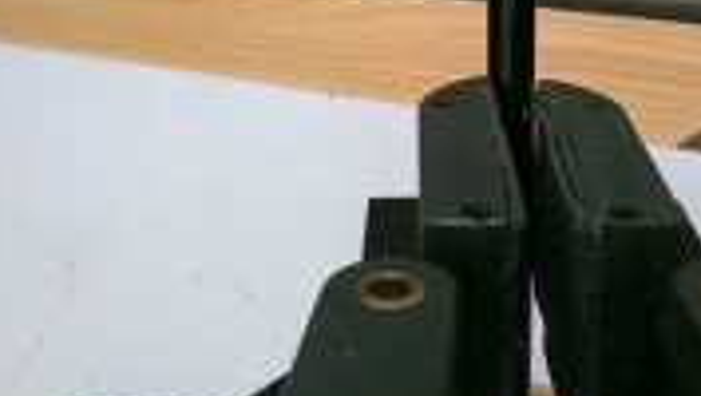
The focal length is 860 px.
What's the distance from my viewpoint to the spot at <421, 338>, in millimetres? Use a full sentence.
Seen from the camera, the spot at <421, 338> lies at a depth of 66 millimetres.
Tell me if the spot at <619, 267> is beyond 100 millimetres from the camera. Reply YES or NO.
NO
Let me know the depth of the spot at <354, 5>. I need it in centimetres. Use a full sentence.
Seen from the camera, the spot at <354, 5> lies at a depth of 39.7 centimetres.
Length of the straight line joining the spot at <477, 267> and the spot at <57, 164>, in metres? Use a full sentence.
Measured in 3D, the distance from the spot at <477, 267> to the spot at <57, 164> is 0.275 metres.
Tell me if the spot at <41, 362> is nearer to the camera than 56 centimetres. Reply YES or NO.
YES
